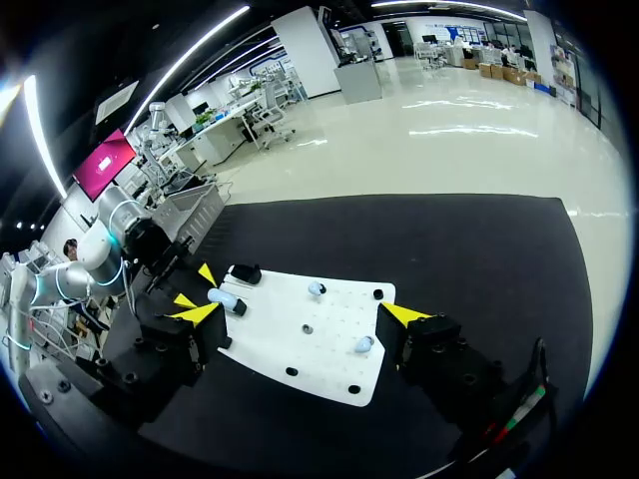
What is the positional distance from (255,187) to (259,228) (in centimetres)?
204.8

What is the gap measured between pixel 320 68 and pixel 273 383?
16.990 ft

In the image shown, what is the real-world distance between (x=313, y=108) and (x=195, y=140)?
97.40 inches

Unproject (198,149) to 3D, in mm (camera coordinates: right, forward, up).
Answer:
(-2136, 3512, 1640)

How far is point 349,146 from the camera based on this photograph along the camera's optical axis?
7.089 feet

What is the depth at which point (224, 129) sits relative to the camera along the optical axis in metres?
3.456

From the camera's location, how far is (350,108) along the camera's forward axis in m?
3.083

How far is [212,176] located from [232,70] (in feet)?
13.159

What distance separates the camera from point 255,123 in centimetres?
321.8

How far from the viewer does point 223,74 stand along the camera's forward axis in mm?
4425

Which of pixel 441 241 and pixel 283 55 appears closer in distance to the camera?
pixel 441 241

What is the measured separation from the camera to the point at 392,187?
146.0cm

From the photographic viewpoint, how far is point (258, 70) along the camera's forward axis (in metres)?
4.447

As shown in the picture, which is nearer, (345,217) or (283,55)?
(345,217)

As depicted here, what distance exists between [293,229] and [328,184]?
4.904 ft

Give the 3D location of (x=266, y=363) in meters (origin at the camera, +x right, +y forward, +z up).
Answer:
(-0.055, 0.240, -0.175)

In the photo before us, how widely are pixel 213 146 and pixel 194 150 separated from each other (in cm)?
81.4

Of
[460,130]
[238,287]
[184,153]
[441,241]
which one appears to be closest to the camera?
[441,241]

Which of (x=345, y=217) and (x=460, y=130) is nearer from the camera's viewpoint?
(x=345, y=217)

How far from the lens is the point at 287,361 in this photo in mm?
234

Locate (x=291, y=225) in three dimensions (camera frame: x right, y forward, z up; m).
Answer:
(-0.032, 0.413, 0.015)

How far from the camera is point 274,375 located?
22.5cm

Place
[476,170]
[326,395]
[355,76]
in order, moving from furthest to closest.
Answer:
[355,76] > [476,170] > [326,395]
